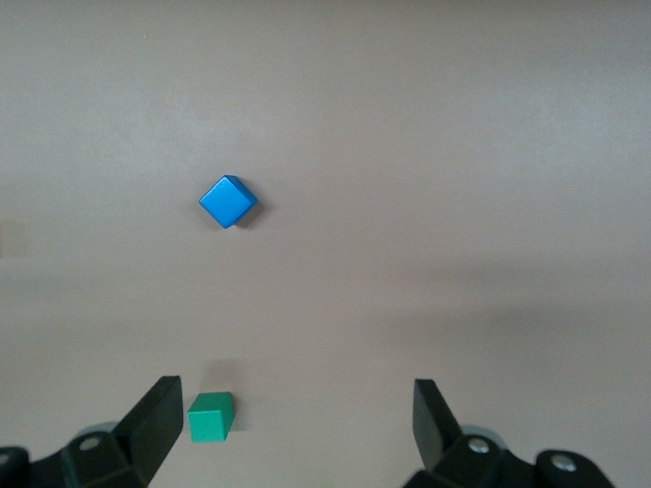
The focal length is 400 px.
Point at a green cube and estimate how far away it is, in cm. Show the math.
Pixel: (211, 411)
Opposite edges: (211, 392), (211, 441)
Apparent size = 441 − 392 = 49 px
Actual size ≈ 6.7 cm
Depth = focal length × actual size / apparent size = 400 × 6.7 / 49 = 54.7 cm
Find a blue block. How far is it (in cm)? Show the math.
Pixel: (229, 198)
Opposite edges: (213, 186), (243, 215)
Apparent size = √((243 − 213)² + (215 − 186)²) = 42 px
Actual size ≈ 5.2 cm
Depth = focal length × actual size / apparent size = 400 × 5.2 / 42 = 49.5 cm
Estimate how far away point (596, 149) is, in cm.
52.8
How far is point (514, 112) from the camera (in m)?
0.521
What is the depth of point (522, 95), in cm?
51.7
